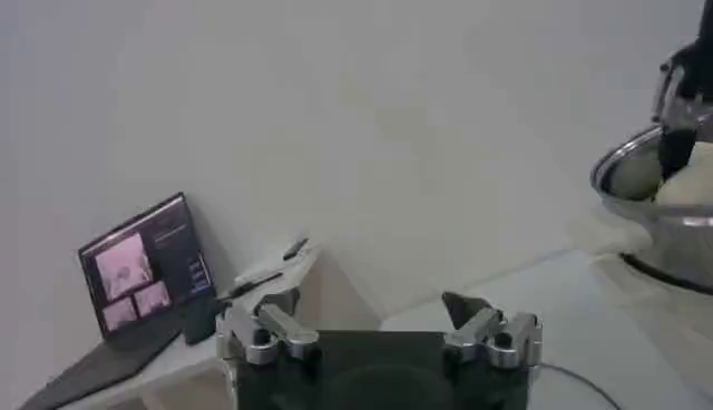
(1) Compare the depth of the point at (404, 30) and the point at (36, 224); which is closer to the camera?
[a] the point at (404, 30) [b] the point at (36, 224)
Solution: a
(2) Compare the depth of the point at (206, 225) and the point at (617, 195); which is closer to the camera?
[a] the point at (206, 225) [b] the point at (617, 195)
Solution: b
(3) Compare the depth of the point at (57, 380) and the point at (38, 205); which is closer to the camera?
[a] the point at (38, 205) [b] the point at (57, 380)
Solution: b
